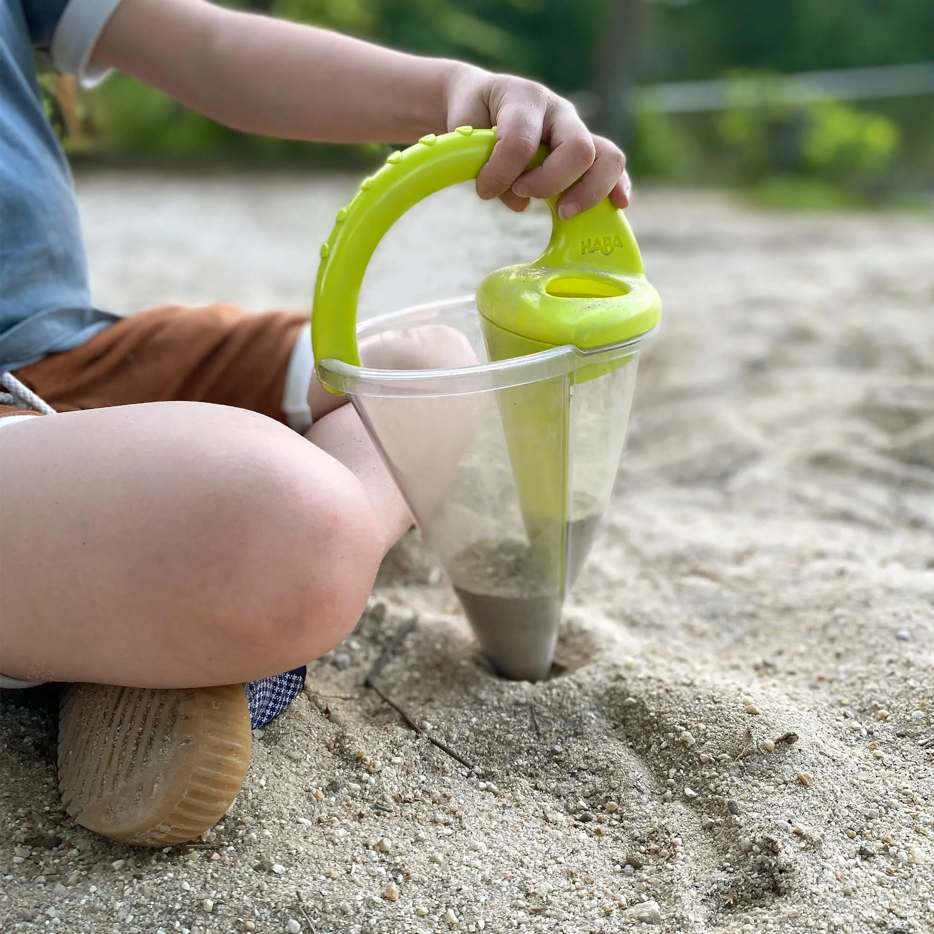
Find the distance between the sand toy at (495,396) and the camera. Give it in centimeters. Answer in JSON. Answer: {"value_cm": 70.2}
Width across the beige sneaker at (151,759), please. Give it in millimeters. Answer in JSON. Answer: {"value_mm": 69}
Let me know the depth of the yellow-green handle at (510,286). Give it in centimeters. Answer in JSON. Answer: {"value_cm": 71.4}
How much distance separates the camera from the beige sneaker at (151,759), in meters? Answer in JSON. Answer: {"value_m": 0.649}
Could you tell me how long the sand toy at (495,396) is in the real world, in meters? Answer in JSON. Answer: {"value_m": 0.271}
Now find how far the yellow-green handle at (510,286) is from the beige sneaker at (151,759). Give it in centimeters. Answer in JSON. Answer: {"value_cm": 27.6}
